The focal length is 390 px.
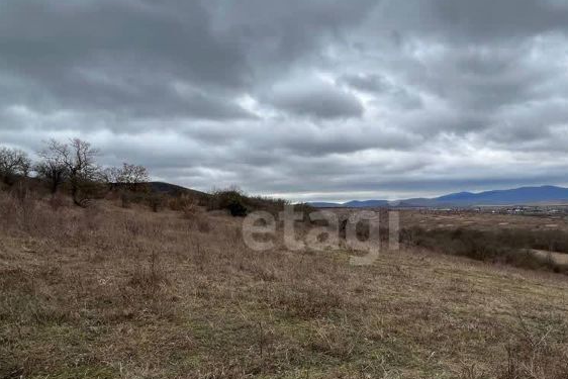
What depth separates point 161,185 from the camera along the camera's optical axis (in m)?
47.6

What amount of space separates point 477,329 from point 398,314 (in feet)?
3.76

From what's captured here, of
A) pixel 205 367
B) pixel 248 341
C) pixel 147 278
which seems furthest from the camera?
pixel 147 278

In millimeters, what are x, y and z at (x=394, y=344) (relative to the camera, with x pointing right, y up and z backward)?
(1353, -1895, -4482)

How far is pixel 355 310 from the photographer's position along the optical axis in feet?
19.1

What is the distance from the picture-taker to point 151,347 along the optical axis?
4076mm

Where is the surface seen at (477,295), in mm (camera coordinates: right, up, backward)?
(4269, -2355, -8039)

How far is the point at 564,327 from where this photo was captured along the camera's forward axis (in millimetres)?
5572

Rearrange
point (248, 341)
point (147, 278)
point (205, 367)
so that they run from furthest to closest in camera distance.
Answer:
point (147, 278), point (248, 341), point (205, 367)

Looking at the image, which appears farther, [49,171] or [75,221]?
[49,171]

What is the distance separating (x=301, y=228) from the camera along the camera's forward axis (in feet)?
85.7

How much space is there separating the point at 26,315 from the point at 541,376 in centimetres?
547

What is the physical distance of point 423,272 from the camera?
453 inches

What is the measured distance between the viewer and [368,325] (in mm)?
5092

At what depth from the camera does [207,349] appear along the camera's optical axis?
13.5 ft

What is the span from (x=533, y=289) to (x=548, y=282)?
5552mm

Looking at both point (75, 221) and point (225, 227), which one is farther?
point (225, 227)

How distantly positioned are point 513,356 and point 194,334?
3598 mm

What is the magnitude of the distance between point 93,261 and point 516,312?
825 centimetres

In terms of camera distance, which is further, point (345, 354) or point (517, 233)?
point (517, 233)

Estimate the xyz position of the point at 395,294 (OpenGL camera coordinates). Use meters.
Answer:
(2.21, -2.09, -7.34)

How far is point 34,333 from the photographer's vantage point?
4.28 metres

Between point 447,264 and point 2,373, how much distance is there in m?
15.5
